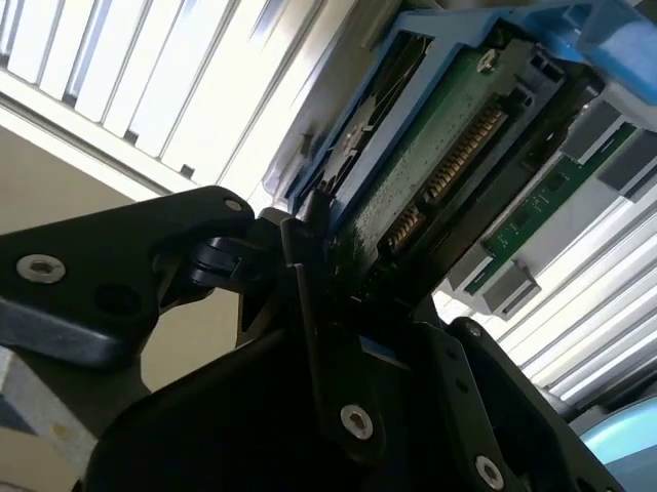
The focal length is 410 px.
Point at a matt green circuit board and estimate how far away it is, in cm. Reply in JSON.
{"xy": [569, 174], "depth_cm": 24.0}
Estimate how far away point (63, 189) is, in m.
0.292
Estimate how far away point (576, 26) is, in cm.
8.0
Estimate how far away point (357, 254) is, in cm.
11.3
